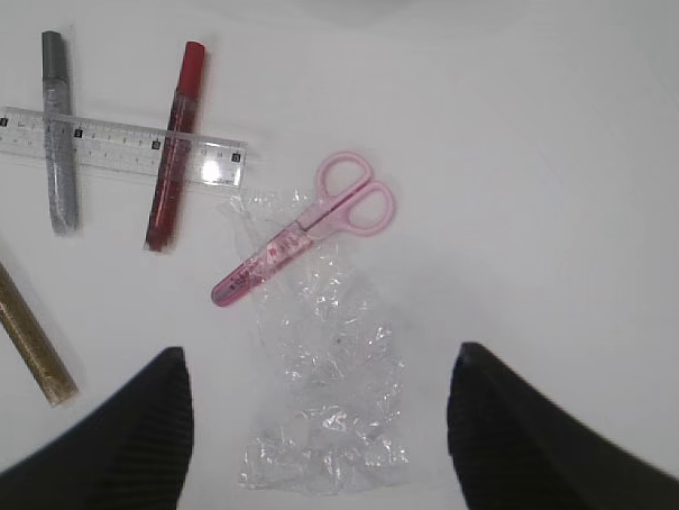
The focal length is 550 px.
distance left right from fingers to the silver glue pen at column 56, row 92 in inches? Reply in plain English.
With respect to the gripper tips, the lateral displacement of the silver glue pen at column 56, row 92 is 6.2 inches to the left.

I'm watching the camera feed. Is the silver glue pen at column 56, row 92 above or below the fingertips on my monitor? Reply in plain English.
The silver glue pen at column 56, row 92 appears above the fingertips in the picture.

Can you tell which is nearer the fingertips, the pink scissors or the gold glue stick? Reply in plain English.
Between the pink scissors and the gold glue stick, my fingertips are closest to the pink scissors.

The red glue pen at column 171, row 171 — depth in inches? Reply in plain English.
The red glue pen at column 171, row 171 appears at a camera distance of 13.0 inches.

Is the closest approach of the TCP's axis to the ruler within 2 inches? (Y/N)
N.

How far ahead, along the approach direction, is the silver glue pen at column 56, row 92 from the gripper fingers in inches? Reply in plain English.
The remaining forward travel before the fingers are even with the silver glue pen at column 56, row 92 is 10.2 inches.

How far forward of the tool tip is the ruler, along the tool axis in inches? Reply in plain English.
Only counting the approach direction, the ruler is forward of the fingertip plane by 9.2 inches.

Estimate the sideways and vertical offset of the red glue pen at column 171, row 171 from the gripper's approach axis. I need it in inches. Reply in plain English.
The alignment correction needed for the red glue pen at column 171, row 171 in the gripper's own frame is 3.3 inches to the left and 0.9 inches down.

